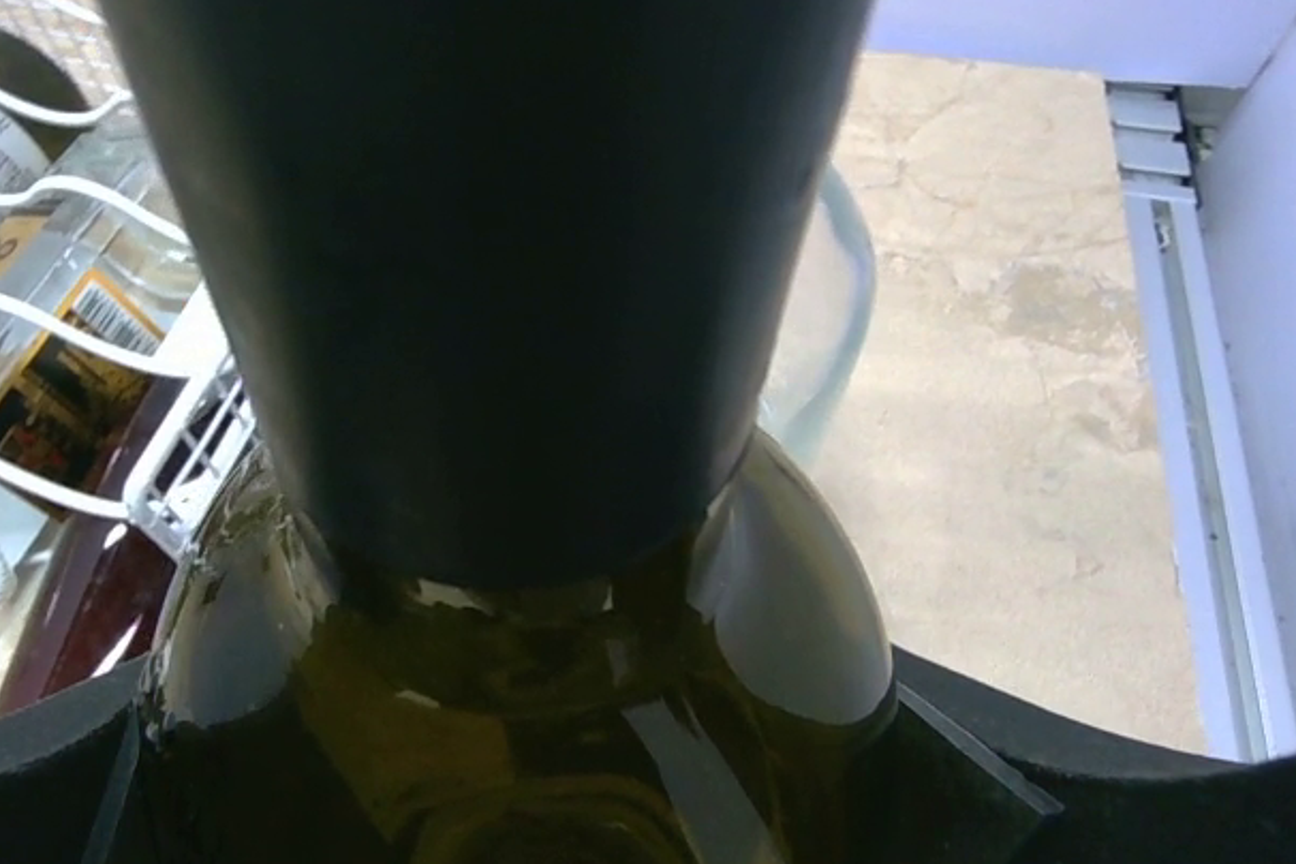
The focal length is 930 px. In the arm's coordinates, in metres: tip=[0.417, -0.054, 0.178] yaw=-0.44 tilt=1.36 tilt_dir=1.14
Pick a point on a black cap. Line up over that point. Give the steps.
Black cap: at (488, 60)
Going straight down, the gripper lands at: (561, 815)
Error right in the image ≈ 0.006 m, ignoring height (the point only appears left of the landing spot because of the viewpoint)
Error up in the image ≈ -0.022 m, ignoring height (the point only appears above the landing spot because of the viewpoint)
Image right, in the arm's axes = (cos(yaw), sin(yaw)) = (cos(-0.44), sin(-0.44)) = (0.905, -0.426)
Image up, in the arm's axes = (-sin(yaw), cos(yaw)) = (0.426, 0.905)
Move = error right × image right + error up × image up = 0.006 × (0.905, -0.426) + (-0.022) × (0.426, 0.905) = (-0.004, -0.022) m
New position = tip + move = (0.417, -0.054) + (-0.004, -0.022) = (0.413, -0.076) m
Length of the move = √((-0.004)² + (-0.022)²) = 0.022 m
Lined up before the move (within 0.02 m)? 0.022 ≥ 0.02, so no
